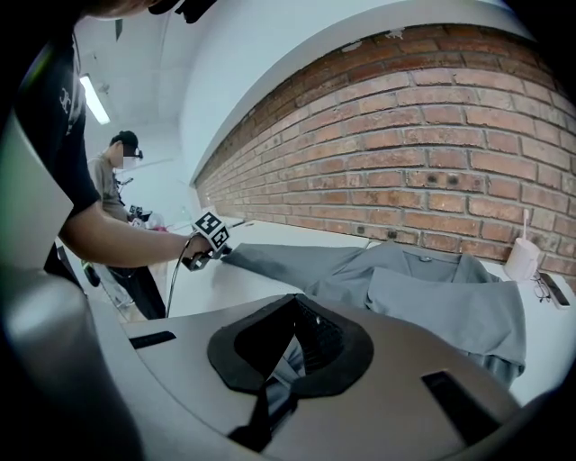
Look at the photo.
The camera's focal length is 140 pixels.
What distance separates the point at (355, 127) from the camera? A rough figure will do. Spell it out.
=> Fourteen inches.
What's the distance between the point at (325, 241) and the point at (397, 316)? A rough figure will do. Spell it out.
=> Fourteen inches.
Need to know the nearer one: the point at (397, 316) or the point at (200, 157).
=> The point at (397, 316).
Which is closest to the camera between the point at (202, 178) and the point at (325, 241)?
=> The point at (325, 241).
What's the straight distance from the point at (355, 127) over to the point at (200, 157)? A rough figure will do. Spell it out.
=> Sixty inches.
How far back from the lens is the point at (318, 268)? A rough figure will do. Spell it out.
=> Thirteen inches.
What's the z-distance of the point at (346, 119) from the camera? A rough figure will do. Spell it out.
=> Fourteen inches.
